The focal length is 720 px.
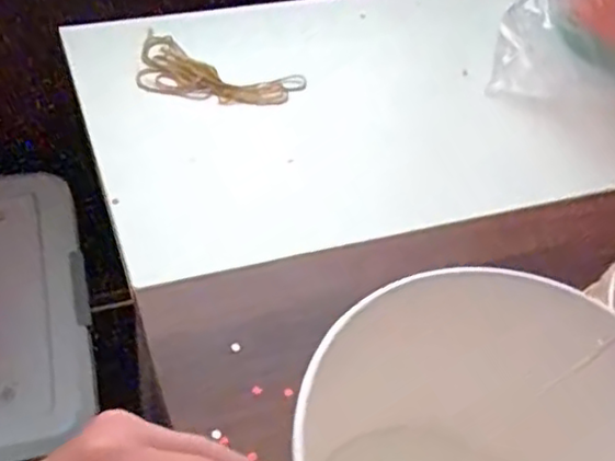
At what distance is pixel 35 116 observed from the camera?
0.860 m

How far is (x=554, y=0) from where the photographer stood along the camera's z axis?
2.020 ft

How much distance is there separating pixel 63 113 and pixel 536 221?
0.584m

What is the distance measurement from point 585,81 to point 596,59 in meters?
0.020

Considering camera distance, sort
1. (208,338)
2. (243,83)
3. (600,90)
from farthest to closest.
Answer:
(600,90)
(243,83)
(208,338)

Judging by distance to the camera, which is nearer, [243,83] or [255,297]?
[255,297]

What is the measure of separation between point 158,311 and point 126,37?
0.288 m

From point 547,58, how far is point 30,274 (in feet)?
2.637

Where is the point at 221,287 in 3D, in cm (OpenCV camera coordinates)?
(-5.5, 3.7, 46.4)

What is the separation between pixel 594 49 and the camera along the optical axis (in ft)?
2.126

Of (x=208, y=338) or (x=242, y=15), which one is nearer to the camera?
(x=208, y=338)

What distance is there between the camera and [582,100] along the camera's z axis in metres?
0.664

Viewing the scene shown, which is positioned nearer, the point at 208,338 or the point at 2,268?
the point at 208,338

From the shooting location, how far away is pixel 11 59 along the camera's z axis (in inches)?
30.74

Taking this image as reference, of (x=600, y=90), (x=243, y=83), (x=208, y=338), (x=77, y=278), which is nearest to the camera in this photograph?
(x=208, y=338)

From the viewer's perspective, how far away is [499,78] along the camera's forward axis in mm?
646

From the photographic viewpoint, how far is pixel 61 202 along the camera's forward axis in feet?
3.423

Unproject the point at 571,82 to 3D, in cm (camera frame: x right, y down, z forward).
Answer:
(22.9, -12.9, 66.0)

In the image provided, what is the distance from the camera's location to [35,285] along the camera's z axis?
3.607ft

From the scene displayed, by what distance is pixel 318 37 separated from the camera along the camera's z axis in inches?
25.76

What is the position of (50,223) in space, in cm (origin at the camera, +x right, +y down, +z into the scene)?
(-38.5, -1.0, 105.8)

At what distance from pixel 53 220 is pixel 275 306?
697 mm

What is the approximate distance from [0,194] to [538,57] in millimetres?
743
